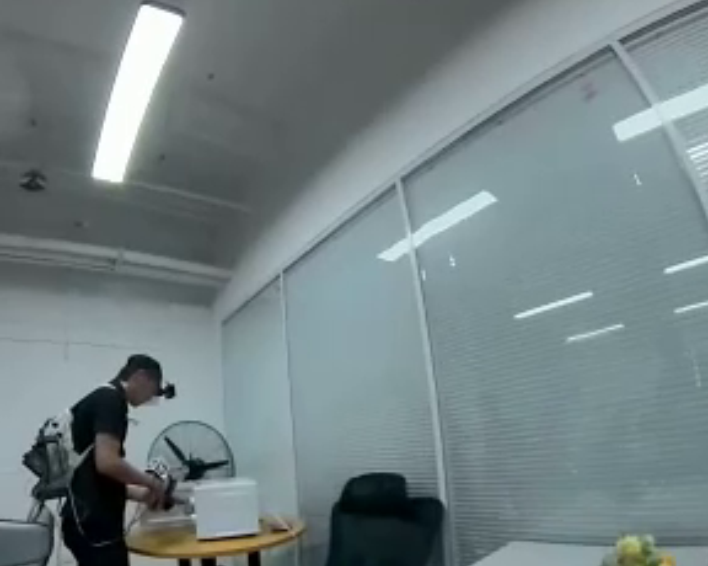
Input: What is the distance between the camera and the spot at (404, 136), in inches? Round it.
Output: 80 inches
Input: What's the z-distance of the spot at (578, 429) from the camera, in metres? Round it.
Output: 1.07 metres
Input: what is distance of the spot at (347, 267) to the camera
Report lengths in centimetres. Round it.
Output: 215 centimetres
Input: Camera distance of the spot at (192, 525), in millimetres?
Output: 1513 millimetres
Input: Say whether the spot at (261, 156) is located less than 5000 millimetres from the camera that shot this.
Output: yes
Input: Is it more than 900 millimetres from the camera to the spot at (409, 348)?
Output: yes
